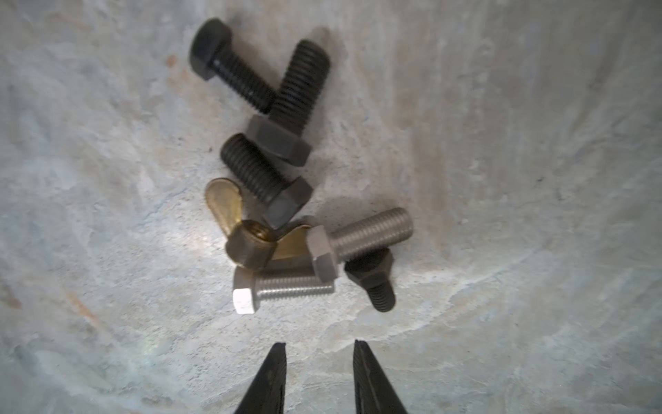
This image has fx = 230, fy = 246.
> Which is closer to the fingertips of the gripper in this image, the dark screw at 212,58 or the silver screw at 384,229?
The silver screw
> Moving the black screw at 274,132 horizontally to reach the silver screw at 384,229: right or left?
Right
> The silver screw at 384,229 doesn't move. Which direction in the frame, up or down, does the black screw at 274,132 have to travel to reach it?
Down
